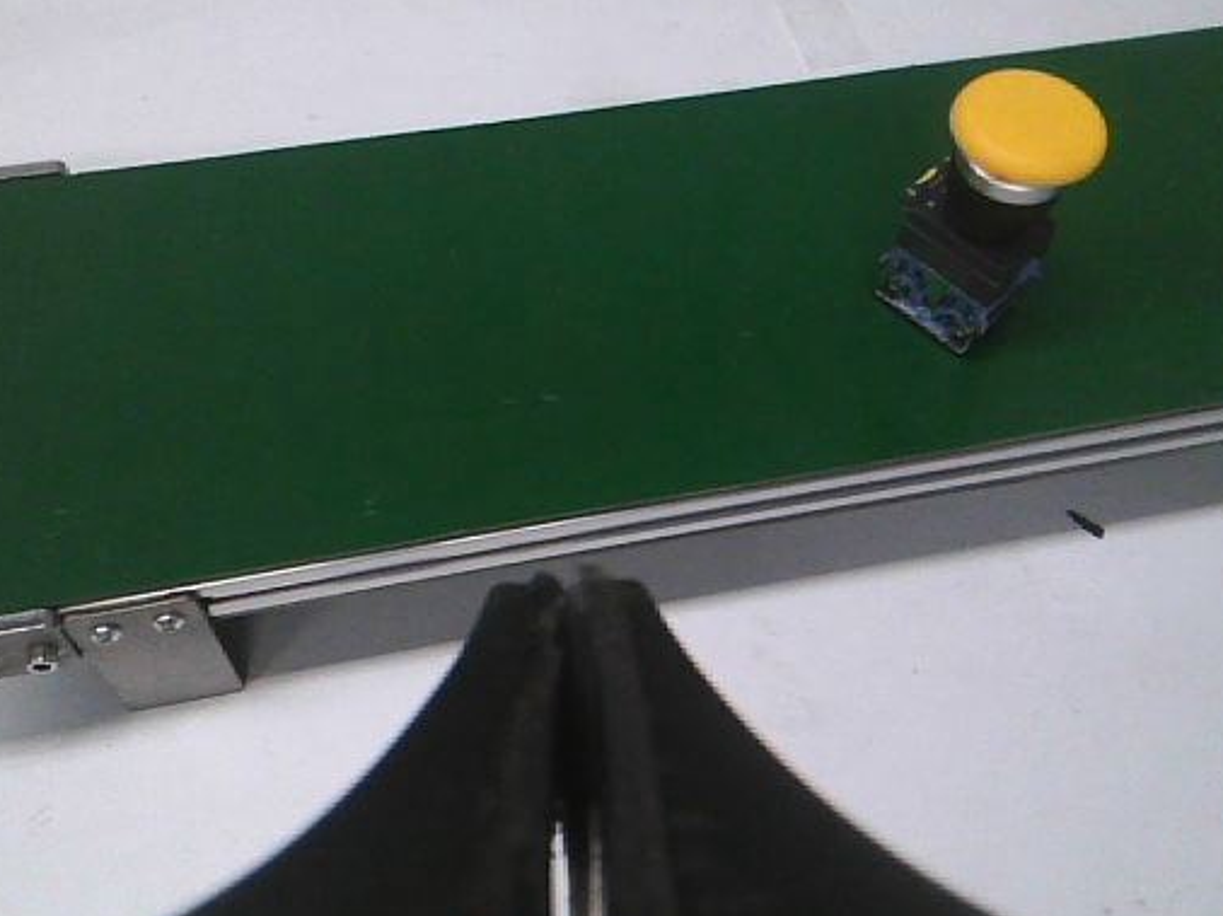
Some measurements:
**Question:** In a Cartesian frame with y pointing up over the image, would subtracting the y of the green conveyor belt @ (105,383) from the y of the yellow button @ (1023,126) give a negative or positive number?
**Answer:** Positive

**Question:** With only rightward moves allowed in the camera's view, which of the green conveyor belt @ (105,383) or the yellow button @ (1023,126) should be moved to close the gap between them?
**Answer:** The green conveyor belt

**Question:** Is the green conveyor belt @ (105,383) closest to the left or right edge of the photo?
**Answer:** Left

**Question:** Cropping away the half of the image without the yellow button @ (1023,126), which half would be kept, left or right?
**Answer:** Right

